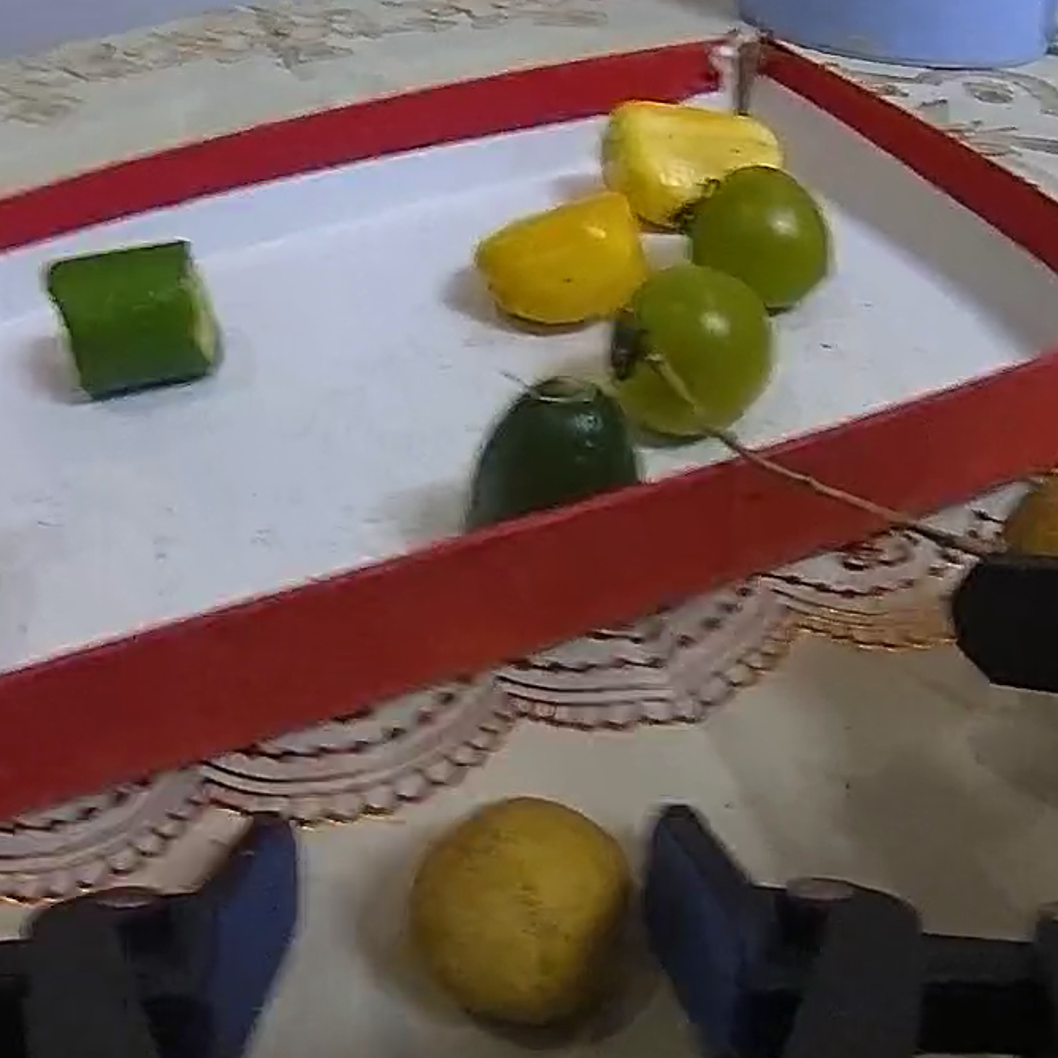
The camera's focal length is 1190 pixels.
**Question:** Which direction, right or left, would you tug the red tray located at column 192, row 739 to get it farther from the middle of the image?
a) left b) right
**Answer:** a

**Question:** Could the gripper sweep through the whole right half of the photo and hit the part of the red tray located at column 192, row 739?
a) yes b) no
**Answer:** b

